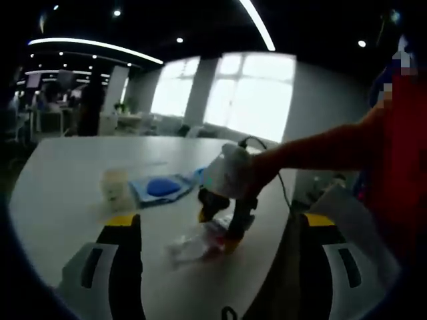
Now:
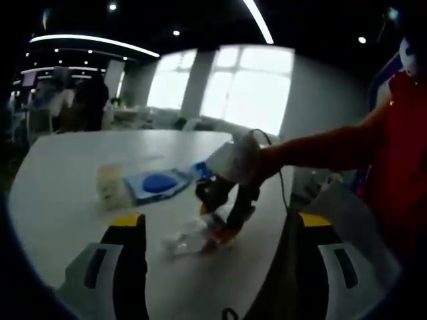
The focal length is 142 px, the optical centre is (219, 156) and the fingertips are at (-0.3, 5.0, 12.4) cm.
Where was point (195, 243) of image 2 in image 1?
[197, 248]
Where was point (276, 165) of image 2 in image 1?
[274, 169]
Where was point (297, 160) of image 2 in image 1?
[296, 162]
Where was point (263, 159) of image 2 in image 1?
[258, 166]
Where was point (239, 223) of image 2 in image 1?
[240, 232]
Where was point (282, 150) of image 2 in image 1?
[279, 153]
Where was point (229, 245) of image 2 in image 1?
[230, 251]
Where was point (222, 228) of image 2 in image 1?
[224, 234]
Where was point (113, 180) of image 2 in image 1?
[118, 183]
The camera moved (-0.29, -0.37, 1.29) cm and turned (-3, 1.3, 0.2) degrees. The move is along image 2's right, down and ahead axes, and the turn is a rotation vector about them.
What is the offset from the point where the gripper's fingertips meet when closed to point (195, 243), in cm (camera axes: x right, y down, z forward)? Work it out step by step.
In image 1: (197, 248)
Lens distortion: too large to triangulate
Estimated depth: about 22.2 cm
Right of the camera: about -4.4 cm
Down from the camera: about 16.0 cm
From the fingertips = (right, down, depth) - fingertips = (-4.4, 16.0, 22.2) - (-0.3, 5.0, 12.4) = (-4.1, 11.0, 9.8) cm
Between the fingers? no
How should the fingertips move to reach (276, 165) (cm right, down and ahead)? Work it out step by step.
In image 1: (274, 169)
Lens distortion: small
Without the rotation = (274, 169) rotated by (3, -1.3, -0.2) degrees = (270, 161)
Parallax in x = 270 - 276 = -6 px, too small to triangulate
Estimated depth: about 22.8 cm
Right of the camera: about 9.8 cm
Down from the camera: about 1.5 cm
From the fingertips = (right, down, depth) - fingertips = (9.8, 1.5, 22.8) - (-0.3, 5.0, 12.4) = (10.1, -3.5, 10.4) cm
Between the fingers? no
